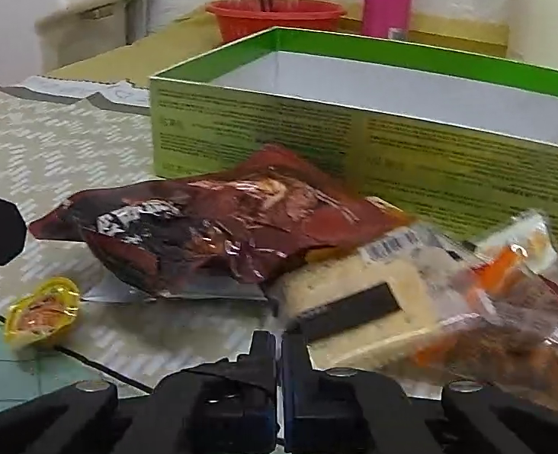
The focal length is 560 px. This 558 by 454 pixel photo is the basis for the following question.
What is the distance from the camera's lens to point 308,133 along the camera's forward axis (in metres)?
0.32

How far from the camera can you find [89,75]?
2.021 feet

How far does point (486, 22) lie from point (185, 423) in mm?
771

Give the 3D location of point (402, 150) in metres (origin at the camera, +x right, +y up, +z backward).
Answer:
(0.067, 0.041, -0.304)

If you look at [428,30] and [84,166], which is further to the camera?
[428,30]

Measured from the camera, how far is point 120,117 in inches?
19.25

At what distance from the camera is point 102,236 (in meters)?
0.23

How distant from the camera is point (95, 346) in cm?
23.5

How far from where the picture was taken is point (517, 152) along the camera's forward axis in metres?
0.28

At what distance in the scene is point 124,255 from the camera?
0.22 meters

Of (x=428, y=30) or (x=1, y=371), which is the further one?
(x=428, y=30)

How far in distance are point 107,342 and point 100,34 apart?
73.8cm

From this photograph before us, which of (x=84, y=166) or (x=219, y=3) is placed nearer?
(x=84, y=166)

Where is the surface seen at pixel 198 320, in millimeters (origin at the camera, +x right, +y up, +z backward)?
(-36, -43, -254)

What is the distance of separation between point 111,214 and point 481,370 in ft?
0.54

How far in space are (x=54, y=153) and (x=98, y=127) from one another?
0.214 feet

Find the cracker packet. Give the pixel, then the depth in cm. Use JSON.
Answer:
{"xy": [378, 312], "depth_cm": 21.5}

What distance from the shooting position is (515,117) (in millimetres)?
462
